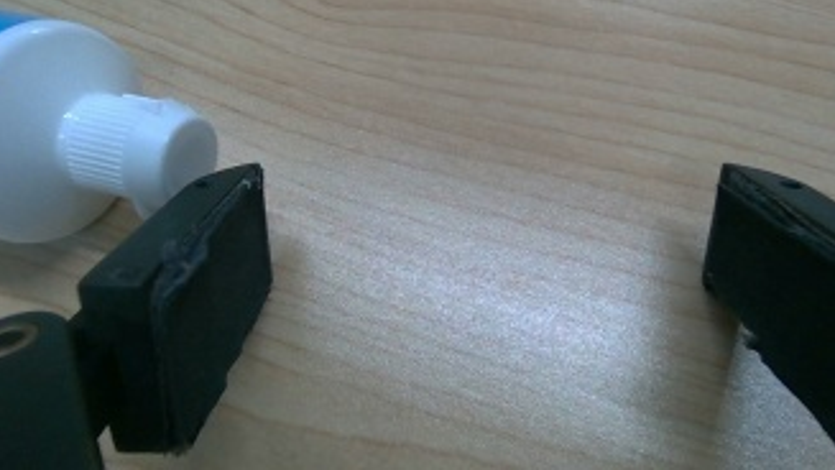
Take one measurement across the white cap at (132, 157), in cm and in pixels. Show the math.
Actual size ≈ 1.6 cm
Edges: (115, 193), (159, 101)
Size in the image = sqrt((159 - 115)^2 + (193 - 101)^2) = 102 px
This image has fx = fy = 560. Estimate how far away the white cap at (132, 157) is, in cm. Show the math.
Depth = focal length * actual size / size in the image = 560 * 1.6 / 102 = 8.8 cm
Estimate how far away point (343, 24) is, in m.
0.133
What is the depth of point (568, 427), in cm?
9.2
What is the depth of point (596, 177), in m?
0.113
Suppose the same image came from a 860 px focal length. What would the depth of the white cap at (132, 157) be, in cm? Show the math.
Depth = focal length * actual size / size in the image = 860 * 1.6 / 102 = 13.5 cm
